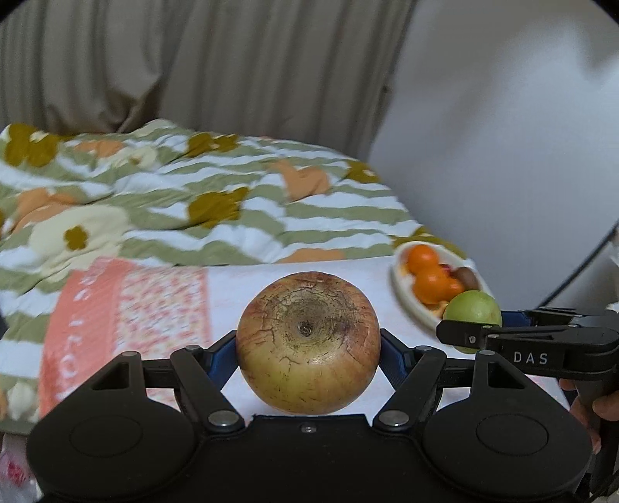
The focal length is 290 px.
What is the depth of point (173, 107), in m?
1.059
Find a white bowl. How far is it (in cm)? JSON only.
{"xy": [454, 262], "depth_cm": 48.5}
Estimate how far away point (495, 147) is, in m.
0.778
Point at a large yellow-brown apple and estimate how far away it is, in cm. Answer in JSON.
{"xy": [308, 336], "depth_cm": 11.6}
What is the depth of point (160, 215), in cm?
65.4
